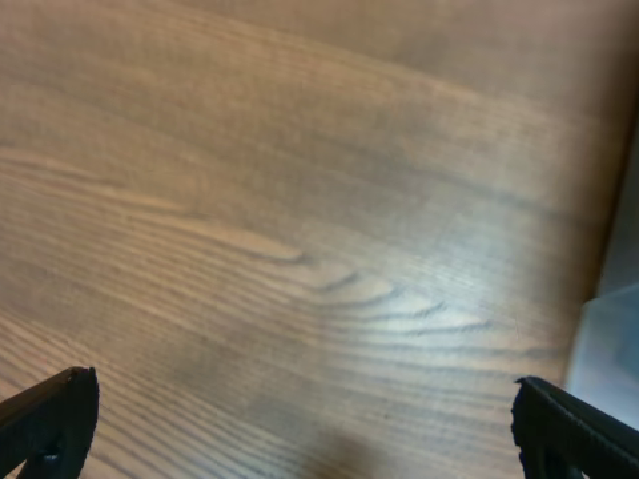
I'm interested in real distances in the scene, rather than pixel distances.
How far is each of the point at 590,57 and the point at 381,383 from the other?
0.929 ft

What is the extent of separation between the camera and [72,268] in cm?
31.6

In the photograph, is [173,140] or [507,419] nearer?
[507,419]

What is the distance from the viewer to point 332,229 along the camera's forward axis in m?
0.310

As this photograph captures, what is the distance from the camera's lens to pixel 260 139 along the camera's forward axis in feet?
1.076

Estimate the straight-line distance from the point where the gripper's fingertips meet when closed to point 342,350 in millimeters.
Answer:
202

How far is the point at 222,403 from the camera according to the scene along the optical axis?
0.950 ft

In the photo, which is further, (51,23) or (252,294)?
(51,23)

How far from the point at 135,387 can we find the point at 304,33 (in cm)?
29.6

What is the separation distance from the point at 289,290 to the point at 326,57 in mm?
184

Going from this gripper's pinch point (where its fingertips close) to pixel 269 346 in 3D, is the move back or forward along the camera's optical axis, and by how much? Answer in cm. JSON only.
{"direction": "forward", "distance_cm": 20.0}

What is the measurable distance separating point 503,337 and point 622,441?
9.27 inches

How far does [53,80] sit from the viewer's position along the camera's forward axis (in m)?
0.351

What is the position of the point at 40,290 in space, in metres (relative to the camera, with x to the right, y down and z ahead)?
(-0.209, 0.038, 0.314)

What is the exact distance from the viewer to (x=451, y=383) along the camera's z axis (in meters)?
0.283

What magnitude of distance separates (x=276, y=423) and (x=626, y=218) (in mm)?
269

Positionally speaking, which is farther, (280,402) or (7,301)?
(7,301)

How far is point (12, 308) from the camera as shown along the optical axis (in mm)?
313

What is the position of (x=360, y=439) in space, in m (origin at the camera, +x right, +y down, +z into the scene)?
(0.026, 0.130, 0.280)

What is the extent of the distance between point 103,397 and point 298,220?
18.5cm

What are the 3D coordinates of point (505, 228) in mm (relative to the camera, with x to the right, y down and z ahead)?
(128, -8, 303)

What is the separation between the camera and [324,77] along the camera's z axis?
0.335 meters

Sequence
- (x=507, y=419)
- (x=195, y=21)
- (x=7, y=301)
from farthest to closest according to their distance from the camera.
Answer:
(x=195, y=21)
(x=7, y=301)
(x=507, y=419)

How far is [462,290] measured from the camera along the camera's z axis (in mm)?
295

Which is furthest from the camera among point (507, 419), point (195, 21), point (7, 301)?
point (195, 21)

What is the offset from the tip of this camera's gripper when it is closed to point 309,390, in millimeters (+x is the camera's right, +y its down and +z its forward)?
(-3, 67, 193)

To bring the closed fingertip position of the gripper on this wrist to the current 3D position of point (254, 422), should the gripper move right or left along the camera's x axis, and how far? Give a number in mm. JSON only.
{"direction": "left", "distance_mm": 39}
